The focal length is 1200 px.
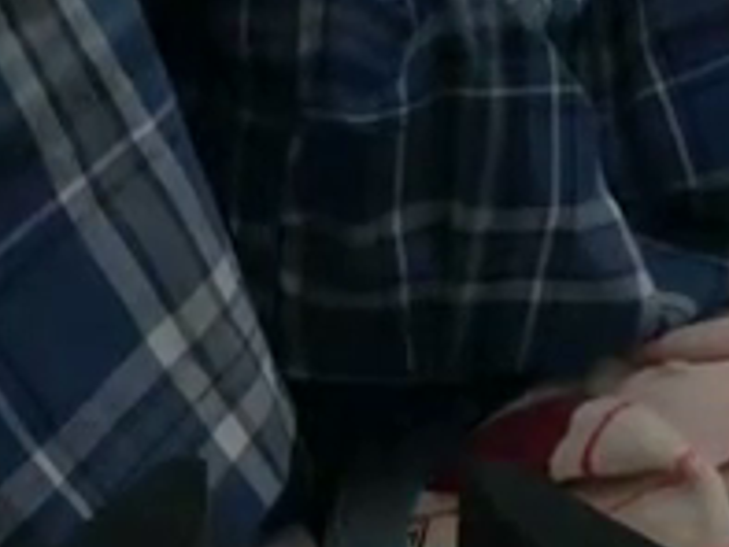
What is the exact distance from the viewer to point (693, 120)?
0.284 m

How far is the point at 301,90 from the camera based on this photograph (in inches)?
9.01

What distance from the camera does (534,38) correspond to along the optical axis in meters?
0.246

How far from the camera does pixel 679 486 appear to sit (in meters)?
0.212

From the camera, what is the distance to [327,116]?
0.765ft

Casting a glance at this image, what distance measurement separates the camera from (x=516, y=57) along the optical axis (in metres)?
0.246

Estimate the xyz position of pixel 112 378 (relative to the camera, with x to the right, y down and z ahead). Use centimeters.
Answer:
(-3.8, 1.6, 17.5)

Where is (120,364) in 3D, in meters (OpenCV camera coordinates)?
(-0.037, 0.014, 0.177)

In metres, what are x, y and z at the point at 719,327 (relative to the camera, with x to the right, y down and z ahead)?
(0.072, 0.011, 0.256)

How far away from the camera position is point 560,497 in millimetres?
98

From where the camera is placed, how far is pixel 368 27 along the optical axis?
23.2 centimetres

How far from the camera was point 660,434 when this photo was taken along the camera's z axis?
8.66 inches
